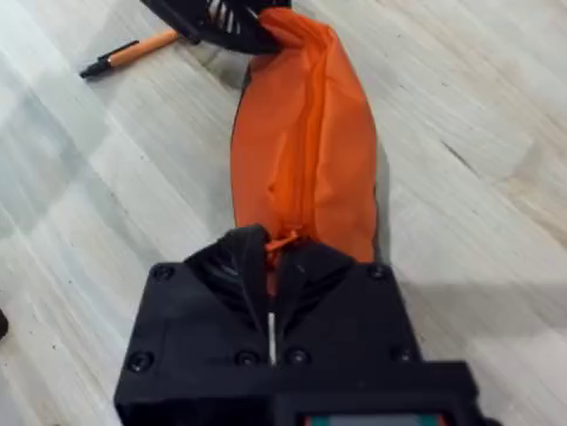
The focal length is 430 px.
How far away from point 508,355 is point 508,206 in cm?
10.5

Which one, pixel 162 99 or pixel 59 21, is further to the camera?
pixel 59 21

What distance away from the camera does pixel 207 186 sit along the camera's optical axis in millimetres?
368

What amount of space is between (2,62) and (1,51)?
13 millimetres

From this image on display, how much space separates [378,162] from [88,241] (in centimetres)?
26.1

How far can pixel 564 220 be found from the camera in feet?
1.02

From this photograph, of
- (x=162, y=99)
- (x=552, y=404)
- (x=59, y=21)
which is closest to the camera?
(x=552, y=404)

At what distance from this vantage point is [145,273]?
0.37 meters

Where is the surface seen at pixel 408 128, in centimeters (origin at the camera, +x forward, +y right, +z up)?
(34.3, 9.8, 6.7)

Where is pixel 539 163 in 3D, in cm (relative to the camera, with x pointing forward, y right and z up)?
(32.1, 18.6, 3.6)

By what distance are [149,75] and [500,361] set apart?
370 mm

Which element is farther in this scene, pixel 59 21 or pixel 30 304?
pixel 59 21

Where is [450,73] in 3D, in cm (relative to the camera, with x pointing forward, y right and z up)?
(34.3, 13.1, 10.9)

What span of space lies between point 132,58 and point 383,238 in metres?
0.28

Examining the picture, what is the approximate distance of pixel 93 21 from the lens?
416 mm

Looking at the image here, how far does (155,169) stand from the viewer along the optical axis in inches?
14.93

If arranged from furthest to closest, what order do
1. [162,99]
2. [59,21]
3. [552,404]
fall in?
1. [59,21]
2. [162,99]
3. [552,404]

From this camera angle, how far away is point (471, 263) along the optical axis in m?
0.32

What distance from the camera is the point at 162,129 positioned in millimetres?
384

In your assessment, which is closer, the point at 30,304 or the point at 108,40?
the point at 30,304

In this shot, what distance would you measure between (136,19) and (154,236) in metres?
0.21

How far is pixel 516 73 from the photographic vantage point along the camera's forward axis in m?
0.33

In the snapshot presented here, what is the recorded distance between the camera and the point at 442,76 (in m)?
0.34
